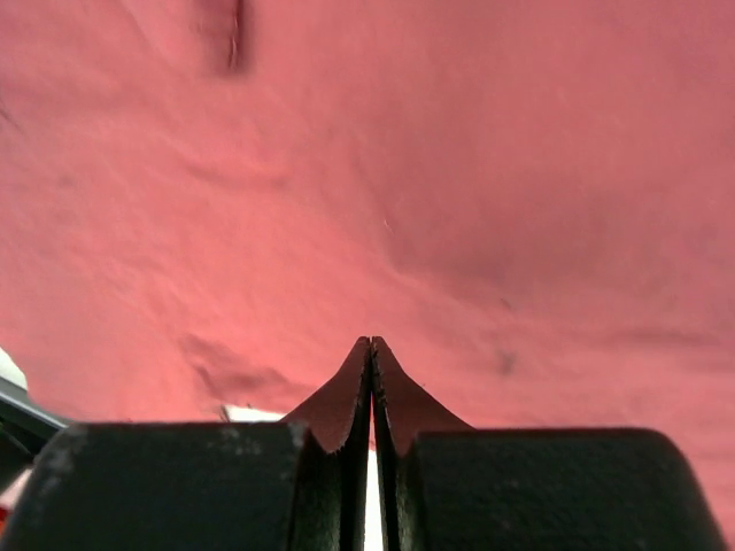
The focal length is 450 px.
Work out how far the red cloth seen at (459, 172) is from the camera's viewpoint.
Estimated at 142 mm.

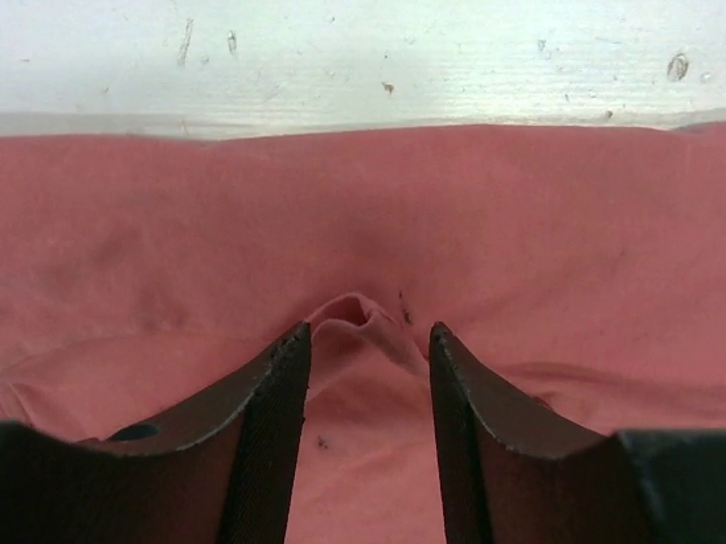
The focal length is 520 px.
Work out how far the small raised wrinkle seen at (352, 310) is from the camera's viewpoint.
Estimated at 177 mm.

